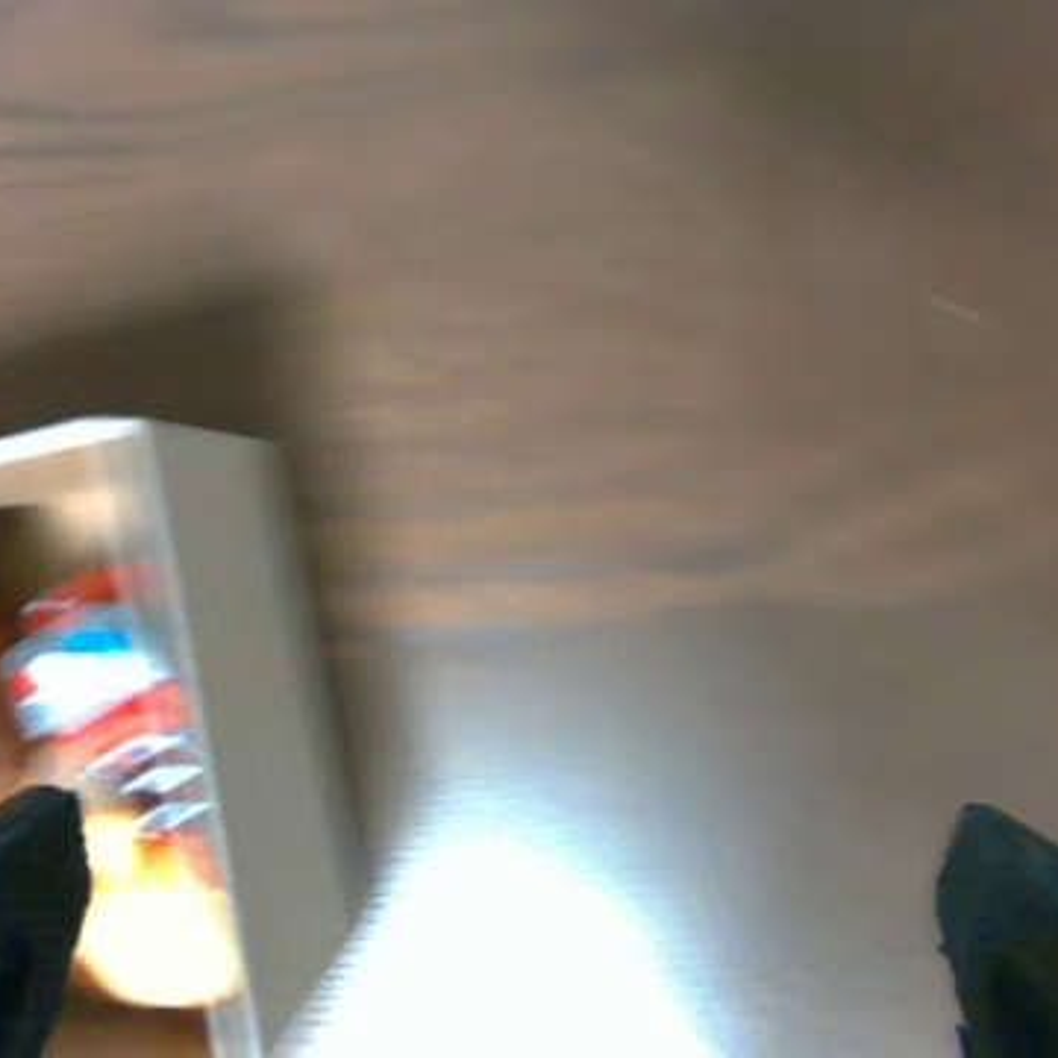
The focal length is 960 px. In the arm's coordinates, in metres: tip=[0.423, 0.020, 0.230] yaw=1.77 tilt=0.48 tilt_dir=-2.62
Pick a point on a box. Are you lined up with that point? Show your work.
Box: at (133, 495)
Going straight down, the gripper lands at: (613, 645)
Gap right in the image ≈ -0.123 m
Gap up in the image ≈ 0.046 m
Image right, in the arm's axes = (cos(yaw), sin(yaw)) = (cos(1.77), sin(1.77)) = (-0.198, 0.980)
Image up, in the arm's axes = (-sin(yaw), cos(yaw)) = (-0.980, -0.198)
Move = gap right * image right + gap up * image up = -0.123 * (-0.198, 0.980) + 0.046 * (-0.980, -0.198) = (-0.021, -0.130) m
New position = tip + move = (0.423, 0.020) + (-0.021, -0.130) = (0.402, -0.110) m
Length of the move = sqrt((-0.021)^2 + (-0.130)^2) = 0.132 m
Lined up (within 0.02 m)? 0.132 >= 0.02, so no
